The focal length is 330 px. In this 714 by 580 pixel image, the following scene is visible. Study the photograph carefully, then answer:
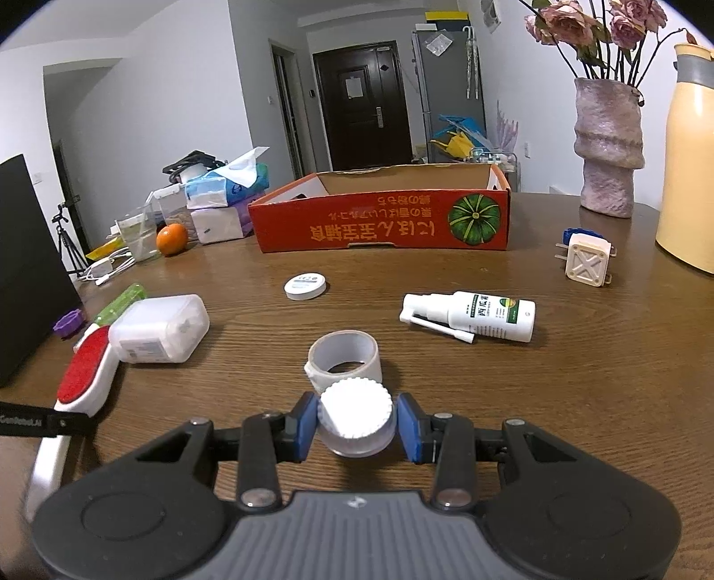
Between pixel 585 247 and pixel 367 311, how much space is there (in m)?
0.21

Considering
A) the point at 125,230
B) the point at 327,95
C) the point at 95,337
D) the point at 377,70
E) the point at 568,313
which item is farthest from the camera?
the point at 327,95

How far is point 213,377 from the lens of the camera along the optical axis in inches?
9.11

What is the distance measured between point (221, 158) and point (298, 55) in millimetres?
2118

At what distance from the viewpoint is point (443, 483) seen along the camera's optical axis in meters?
0.06

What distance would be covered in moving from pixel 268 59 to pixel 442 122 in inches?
73.06

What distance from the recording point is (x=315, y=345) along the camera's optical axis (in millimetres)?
204

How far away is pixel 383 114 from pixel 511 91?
111.99 inches

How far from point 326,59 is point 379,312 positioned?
4835 mm

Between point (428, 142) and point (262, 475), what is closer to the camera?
point (262, 475)

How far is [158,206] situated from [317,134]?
4.04 metres

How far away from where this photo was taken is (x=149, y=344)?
23.5 centimetres

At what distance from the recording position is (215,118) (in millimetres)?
2244

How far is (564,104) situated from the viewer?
89.5 centimetres

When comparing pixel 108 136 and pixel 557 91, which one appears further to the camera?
pixel 108 136

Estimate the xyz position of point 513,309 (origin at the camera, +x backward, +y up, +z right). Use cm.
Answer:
(-20.1, 0.8, 10.2)

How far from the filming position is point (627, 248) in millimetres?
315

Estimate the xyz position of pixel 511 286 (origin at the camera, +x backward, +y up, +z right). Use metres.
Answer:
(-0.276, 0.032, 0.137)

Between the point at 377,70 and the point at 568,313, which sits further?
the point at 377,70

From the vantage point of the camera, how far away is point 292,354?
0.24 meters

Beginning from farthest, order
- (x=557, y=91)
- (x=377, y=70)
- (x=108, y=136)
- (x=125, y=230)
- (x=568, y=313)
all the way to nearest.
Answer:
(x=377, y=70) > (x=108, y=136) > (x=557, y=91) > (x=125, y=230) > (x=568, y=313)

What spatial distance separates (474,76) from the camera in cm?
213.7

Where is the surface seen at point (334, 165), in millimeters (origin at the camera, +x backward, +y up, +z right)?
(-4394, 2246, -335)
